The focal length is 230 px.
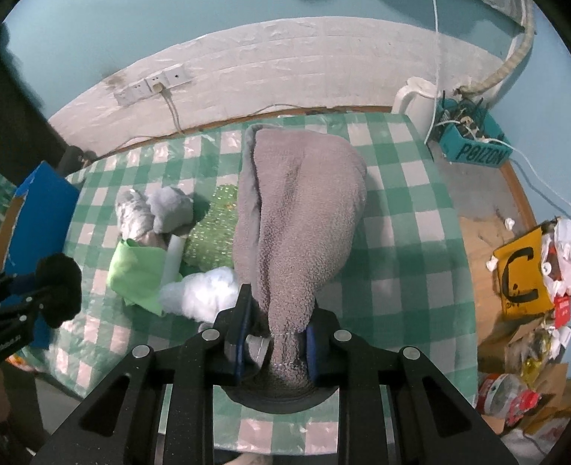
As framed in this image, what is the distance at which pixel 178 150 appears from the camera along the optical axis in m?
0.308

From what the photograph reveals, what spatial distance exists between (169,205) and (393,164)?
0.898 ft

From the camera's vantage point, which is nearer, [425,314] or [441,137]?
[425,314]

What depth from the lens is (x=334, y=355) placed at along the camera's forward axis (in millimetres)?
71

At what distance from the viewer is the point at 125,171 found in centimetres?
31.2

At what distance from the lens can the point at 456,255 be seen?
0.656ft

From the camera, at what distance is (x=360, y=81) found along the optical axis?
695 millimetres

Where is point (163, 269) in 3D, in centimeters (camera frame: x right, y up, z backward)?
(-13.9, -4.2, -23.6)

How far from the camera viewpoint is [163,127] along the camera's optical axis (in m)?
0.842

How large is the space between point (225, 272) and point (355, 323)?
0.133 meters

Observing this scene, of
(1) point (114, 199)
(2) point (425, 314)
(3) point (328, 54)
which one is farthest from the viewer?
(3) point (328, 54)

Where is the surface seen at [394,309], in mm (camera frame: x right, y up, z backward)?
(108, -76, -202)

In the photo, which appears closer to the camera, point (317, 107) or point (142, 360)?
point (142, 360)

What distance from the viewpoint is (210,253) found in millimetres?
244

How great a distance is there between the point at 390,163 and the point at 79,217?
0.492 meters

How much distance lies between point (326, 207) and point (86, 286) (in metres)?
0.347

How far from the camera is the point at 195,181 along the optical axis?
11.58 inches

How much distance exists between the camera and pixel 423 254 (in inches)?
8.43

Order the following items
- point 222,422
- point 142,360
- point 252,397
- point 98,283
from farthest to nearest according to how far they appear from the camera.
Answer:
1. point 98,283
2. point 222,422
3. point 252,397
4. point 142,360

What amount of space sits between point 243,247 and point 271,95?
0.833m

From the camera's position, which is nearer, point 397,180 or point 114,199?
point 397,180

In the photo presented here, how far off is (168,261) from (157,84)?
0.796 metres

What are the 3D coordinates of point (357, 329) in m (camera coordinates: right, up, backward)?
(0.070, -0.093, -0.201)
